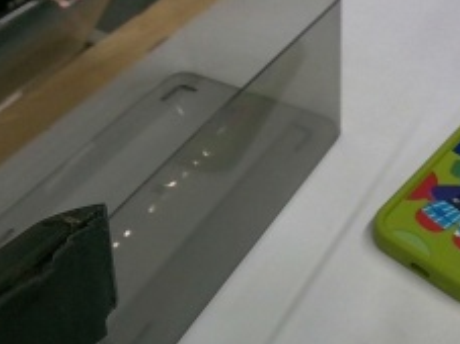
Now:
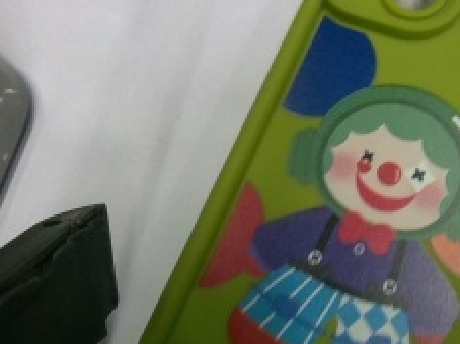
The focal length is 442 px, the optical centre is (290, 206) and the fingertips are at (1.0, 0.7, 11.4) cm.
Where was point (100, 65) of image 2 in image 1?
[370, 125]
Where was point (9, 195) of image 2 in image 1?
[323, 160]
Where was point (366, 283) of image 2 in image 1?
out of view
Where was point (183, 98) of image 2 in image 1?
[405, 143]
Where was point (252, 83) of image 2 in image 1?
[438, 142]
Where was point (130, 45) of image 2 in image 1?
[385, 121]
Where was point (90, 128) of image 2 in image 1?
[362, 145]
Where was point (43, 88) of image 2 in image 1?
[344, 128]
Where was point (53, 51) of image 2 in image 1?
[350, 117]
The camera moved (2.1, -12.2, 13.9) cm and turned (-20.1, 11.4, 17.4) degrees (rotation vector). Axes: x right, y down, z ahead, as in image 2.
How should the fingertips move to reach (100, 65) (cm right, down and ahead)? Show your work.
Match in image 1: (370, 125)
Lens distortion: small
Without the rotation = (370, 125) rotated by (20.1, -11.4, -17.4) degrees = (229, -60)
Shift in x = 229 − 100 = 129 px
Pixels from centre = 229 − 290 = -61 px
Depth = (focal length × move right − pixels from centre × move ahead) / shift = (442 × 2.1 − (-61) × 13.9) / 129 = (928.2 − (-847.9)) / 129 = 1776.1 / 129 = 13.8 cm
Right of the camera = (x − centre x) × depth / focal length = (100 − 290) × 13.8 / 442 = -5.9 cm
Down from the camera = (y − centre y) × depth / focal length = (65 − 206) × 13.8 / 442 = -4.4 cm
Offset = (right, down, depth) − fingertips = (-5.9, -4.4, 13.8) − (1.0, 0.7, 11.4) = (-6.9, -5.1, 2.4) cm
Between the fingers? no
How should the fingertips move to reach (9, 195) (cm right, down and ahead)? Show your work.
Match in image 1: (323, 160)
Lens distortion: small
Without the rotation = (323, 160) rotated by (20.1, -11.4, -17.4) degrees = (191, -4)
Shift in y = -4 − 195 = -199 px
Pixels from centre = -4 − 206 = -210 px
Depth = (focal length × move down − pixels from centre × move ahead) / shift = (442 × (-12.2) − (-210) × 13.9) / (-199) = (-5392.4 − (-2919)) / (-199) = -2473.4 / (-199) = 12.4 cm
Right of the camera = (x − centre x) × depth / focal length = (9 − 290) × 12.4 / 442 = -7.9 cm
Down from the camera = (y − centre y) × depth / focal length = (195 − 206) × 12.4 / 442 = -0.3 cm
Offset = (right, down, depth) − fingertips = (-7.9, -0.3, 12.4) − (1.0, 0.7, 11.4) = (-8.9, -1.0, 1.0) cm
Between the fingers? no
